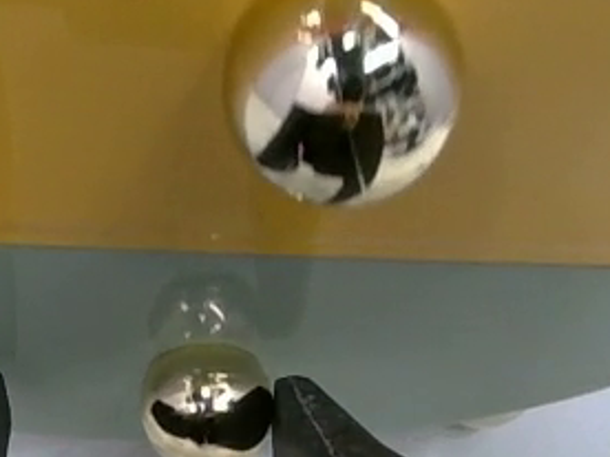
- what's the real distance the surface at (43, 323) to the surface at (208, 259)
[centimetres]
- roughly 3.1cm
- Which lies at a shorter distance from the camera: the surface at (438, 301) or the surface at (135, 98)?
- the surface at (135, 98)
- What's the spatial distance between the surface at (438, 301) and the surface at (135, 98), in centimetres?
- roughly 6.2cm
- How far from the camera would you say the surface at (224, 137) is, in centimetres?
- roughly 10.9cm
